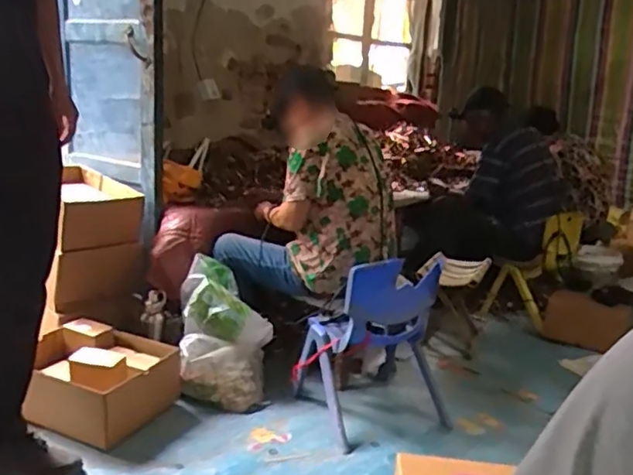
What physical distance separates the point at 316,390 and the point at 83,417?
69.4cm

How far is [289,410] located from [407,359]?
601 mm

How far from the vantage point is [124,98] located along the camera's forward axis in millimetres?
1944

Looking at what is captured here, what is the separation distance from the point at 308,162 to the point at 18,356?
91.2 centimetres

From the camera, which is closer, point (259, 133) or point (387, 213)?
point (387, 213)

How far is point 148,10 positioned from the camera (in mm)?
1810

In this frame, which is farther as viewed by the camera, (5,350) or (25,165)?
(5,350)

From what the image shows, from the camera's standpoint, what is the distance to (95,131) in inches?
80.86

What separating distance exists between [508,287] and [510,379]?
2.425 feet

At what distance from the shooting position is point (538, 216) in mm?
2598

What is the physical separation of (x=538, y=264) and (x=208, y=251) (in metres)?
1.43

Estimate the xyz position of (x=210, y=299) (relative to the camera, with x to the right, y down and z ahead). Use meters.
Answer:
(-0.317, 0.183, 1.825)

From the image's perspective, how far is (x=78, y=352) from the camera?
158.5cm

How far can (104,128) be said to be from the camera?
203.2 centimetres

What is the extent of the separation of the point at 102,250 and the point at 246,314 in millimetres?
479

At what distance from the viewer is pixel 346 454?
1.58 m

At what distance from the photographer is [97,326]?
1.76m

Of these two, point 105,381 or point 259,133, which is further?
point 259,133

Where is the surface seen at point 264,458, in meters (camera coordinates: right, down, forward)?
(-0.131, 0.554, 1.537)

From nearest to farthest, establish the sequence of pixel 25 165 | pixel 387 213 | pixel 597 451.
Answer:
pixel 597 451, pixel 25 165, pixel 387 213

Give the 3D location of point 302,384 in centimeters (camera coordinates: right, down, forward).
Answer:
(-4.4, 45.5, 189.0)

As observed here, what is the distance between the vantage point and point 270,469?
150.4cm

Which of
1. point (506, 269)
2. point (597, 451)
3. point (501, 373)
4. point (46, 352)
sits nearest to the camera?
point (597, 451)
